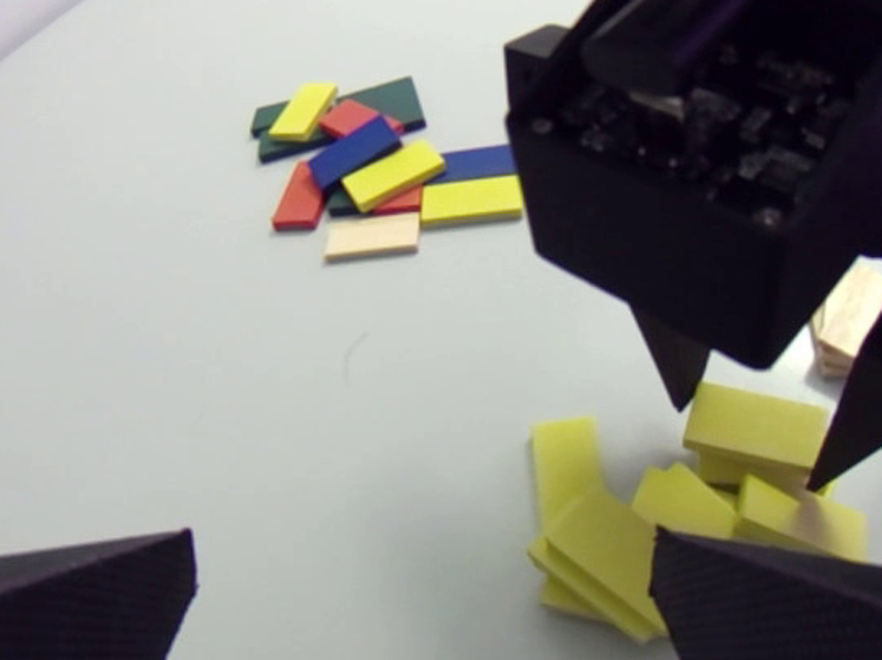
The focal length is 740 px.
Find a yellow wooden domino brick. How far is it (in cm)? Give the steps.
Location: (410, 165)
Opposite edges: (351, 197), (433, 152)
Apparent span = sqrt((433 - 351)^2 + (197 - 152)^2) = 94 px
Real span: about 4.2 cm
Distance = focal length * real span / apparent span = 740 * 4.2 / 94 = 33.1 cm
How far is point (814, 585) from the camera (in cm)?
6.7
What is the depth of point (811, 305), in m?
0.088
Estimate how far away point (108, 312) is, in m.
0.328
